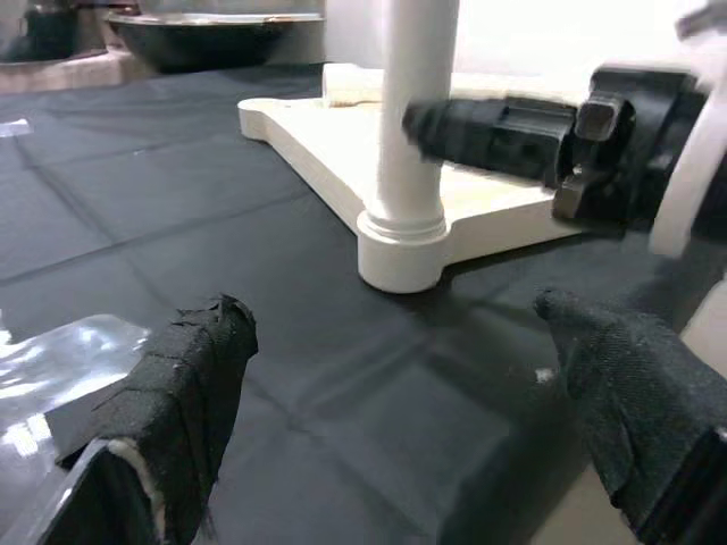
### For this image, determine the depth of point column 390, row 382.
Approximately 21.2 cm.

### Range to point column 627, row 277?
Approximately 29.7 cm.

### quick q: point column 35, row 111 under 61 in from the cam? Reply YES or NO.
YES

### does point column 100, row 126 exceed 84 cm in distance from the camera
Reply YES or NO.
NO

